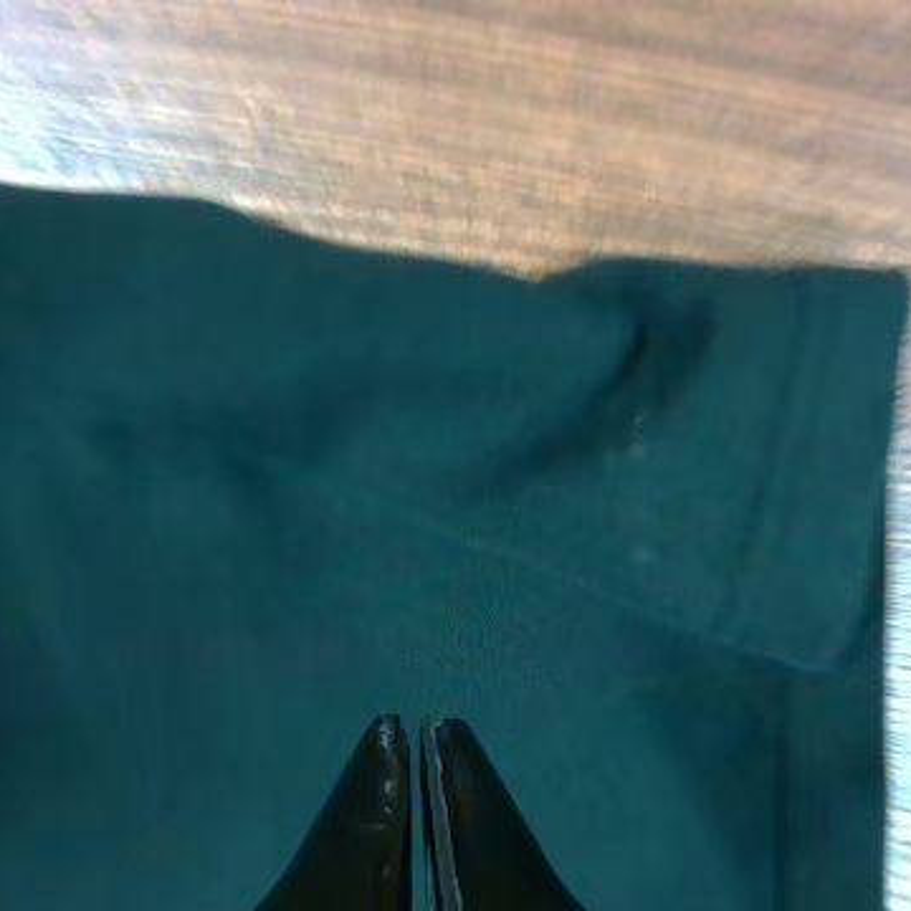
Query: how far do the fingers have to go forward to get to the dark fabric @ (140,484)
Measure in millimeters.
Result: 71 mm
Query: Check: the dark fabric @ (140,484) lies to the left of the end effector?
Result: Yes
